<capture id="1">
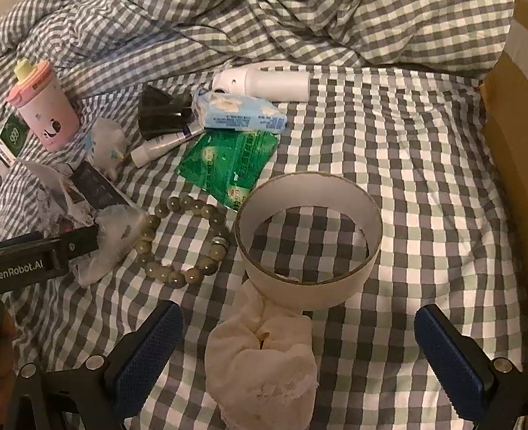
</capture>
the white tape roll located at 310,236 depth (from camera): 7.1 in
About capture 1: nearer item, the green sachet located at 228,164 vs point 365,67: the green sachet located at 228,164
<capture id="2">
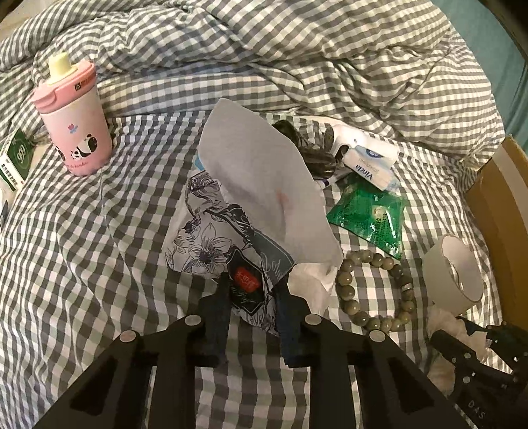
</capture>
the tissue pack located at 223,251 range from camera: 3.8 in
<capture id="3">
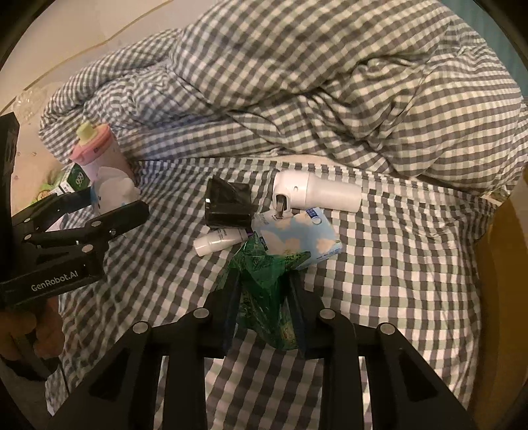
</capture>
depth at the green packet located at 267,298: 3.9 in
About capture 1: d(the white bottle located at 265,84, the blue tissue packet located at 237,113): 2.6 in
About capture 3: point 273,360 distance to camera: 5.5 in
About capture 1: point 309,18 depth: 10.5 in
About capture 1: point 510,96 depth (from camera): 4.8 in
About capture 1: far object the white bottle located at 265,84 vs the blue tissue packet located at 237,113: the white bottle
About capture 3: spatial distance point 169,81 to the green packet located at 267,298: 12.1 in
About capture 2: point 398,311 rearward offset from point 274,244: 2.1 in
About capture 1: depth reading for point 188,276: 7.0 in
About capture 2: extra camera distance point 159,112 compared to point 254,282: 6.2 in
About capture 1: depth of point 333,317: 5.9 in
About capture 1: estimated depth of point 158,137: 10.2 in
